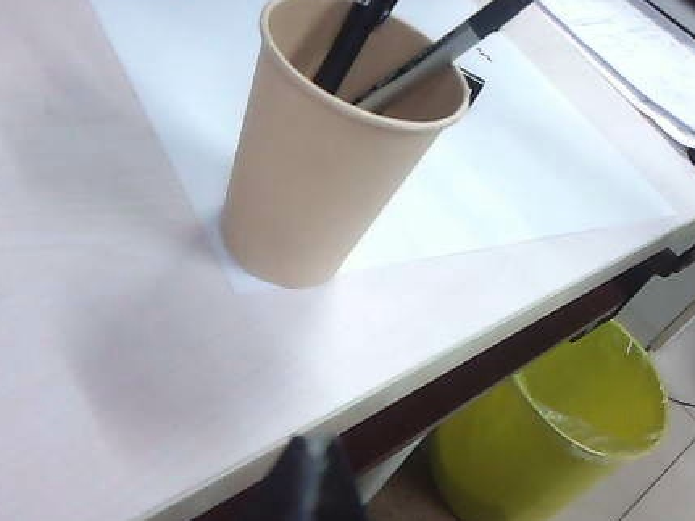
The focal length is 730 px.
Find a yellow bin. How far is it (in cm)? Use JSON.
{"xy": [555, 450], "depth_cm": 83.0}
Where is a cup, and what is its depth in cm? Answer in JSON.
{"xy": [318, 152], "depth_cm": 23.6}
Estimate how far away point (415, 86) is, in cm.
25.7
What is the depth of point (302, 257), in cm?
27.5
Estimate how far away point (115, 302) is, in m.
0.248
